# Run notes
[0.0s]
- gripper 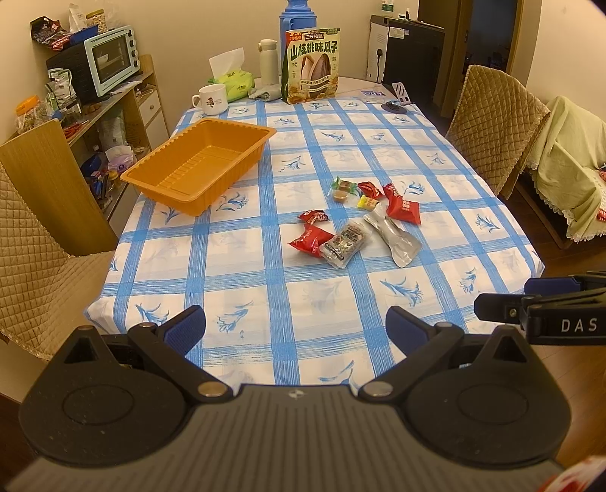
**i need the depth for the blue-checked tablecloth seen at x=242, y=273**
Maybe 40 centimeters.

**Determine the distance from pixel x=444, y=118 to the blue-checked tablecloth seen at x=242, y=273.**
I get 305 centimeters.

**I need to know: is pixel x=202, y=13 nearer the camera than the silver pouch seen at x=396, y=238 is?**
nope

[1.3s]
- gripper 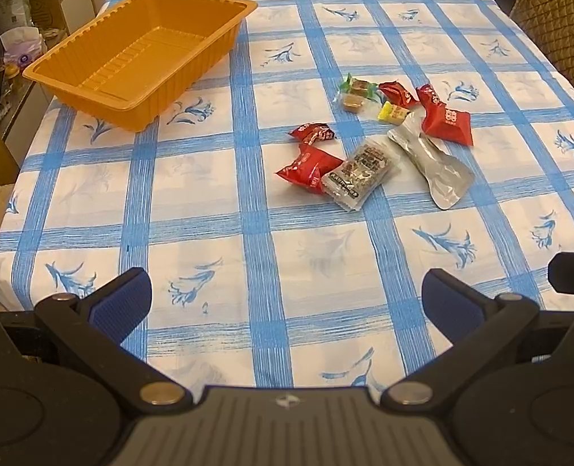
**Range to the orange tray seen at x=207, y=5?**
Looks like 55 centimeters.

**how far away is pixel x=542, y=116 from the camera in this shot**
Looks like 49 centimeters.

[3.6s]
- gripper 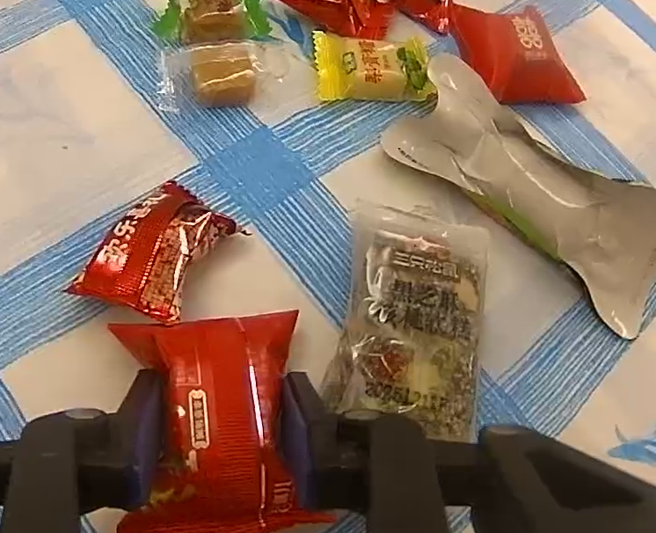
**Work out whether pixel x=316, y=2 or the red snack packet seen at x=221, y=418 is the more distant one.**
Pixel x=316, y=2 is further away.

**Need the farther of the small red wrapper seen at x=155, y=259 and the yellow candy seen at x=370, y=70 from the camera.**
The yellow candy, by depth.

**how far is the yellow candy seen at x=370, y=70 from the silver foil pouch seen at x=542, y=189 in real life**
They're about 7 centimeters apart.

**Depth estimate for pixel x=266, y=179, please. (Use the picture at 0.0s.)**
The depth is 55 centimeters.

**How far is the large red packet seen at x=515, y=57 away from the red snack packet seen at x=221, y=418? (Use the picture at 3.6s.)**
~17 centimeters

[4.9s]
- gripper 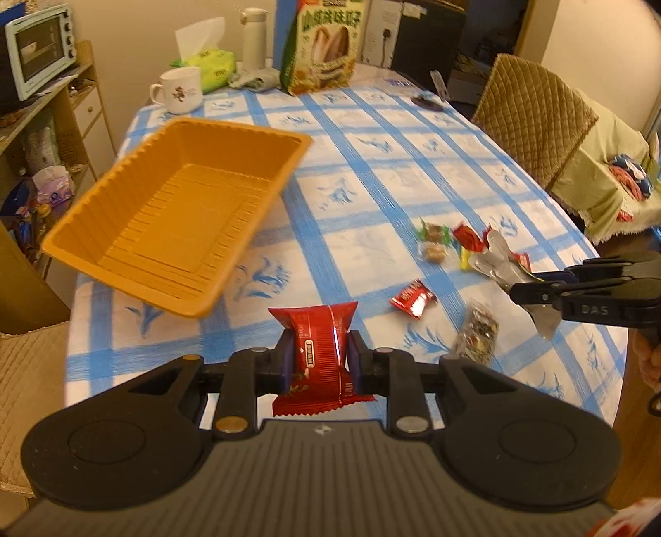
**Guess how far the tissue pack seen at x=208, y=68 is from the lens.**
Somewhere near 56 centimeters.

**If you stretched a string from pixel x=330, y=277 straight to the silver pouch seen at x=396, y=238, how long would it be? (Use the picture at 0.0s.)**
My estimate is 12 centimeters.

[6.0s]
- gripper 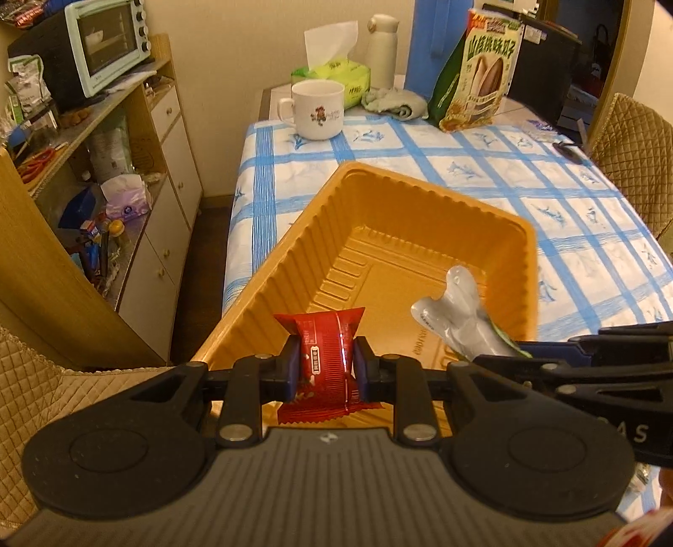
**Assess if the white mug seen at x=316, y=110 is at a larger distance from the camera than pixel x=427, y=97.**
nope

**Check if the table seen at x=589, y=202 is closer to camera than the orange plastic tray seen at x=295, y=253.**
nope

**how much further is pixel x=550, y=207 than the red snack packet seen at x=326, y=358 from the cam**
That's about 26 centimeters.

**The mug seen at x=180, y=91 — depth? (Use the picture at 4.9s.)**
It's 47 centimeters away.

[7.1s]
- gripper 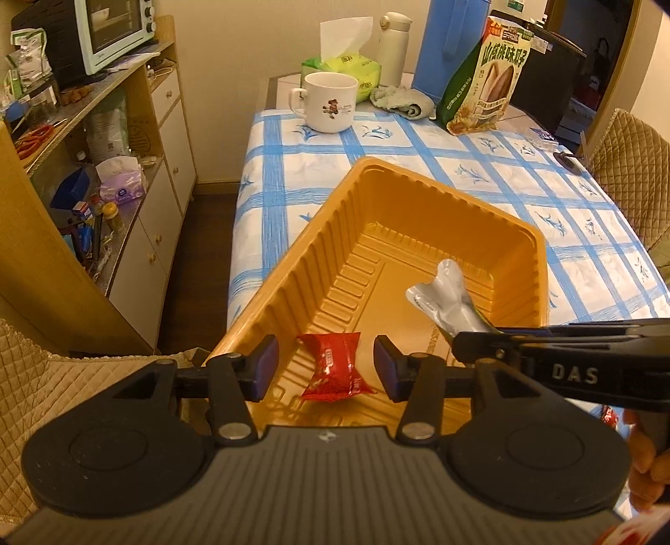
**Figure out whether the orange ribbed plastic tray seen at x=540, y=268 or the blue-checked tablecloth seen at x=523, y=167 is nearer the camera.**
The nearer one is the orange ribbed plastic tray.

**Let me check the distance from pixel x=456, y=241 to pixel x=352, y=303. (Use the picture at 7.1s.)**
~13 centimeters

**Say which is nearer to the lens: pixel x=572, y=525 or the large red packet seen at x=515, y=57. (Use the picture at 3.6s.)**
Pixel x=572, y=525 is the nearer one.

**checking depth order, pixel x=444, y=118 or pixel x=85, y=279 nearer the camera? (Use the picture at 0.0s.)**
Pixel x=85, y=279 is closer.

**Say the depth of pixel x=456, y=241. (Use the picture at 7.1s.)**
Depth: 31 centimeters.

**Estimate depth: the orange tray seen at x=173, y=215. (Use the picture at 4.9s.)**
Roughly 34 centimeters.

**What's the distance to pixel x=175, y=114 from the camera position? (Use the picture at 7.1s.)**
I'd say 98 centimeters.

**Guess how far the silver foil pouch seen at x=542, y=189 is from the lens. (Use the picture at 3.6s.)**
Roughly 21 centimeters from the viewpoint.

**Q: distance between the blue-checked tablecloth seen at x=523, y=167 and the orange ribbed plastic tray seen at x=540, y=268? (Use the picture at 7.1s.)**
roughly 35 centimeters

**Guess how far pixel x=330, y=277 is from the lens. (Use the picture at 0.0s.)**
Approximately 39 centimeters.

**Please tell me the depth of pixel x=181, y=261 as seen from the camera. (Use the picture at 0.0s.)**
Somewhere near 41 centimeters.

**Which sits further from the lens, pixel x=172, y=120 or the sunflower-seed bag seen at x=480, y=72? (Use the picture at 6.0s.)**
It would be pixel x=172, y=120.

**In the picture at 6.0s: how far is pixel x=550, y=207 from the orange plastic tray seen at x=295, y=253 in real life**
It comes to 41 centimeters.

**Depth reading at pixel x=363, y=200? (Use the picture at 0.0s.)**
Somewhere near 49 centimeters.

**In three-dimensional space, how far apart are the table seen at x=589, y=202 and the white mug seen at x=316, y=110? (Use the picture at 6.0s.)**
It's about 51 centimeters.

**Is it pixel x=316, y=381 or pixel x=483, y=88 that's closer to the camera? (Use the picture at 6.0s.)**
Pixel x=316, y=381, by the look of it.

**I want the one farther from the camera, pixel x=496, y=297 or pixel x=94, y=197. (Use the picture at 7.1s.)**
Probably pixel x=94, y=197.

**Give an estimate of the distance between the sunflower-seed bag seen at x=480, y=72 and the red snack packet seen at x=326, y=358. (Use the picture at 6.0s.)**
Somewhere around 56 centimeters.

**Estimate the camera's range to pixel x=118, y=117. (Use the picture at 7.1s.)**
The depth is 72 centimeters.

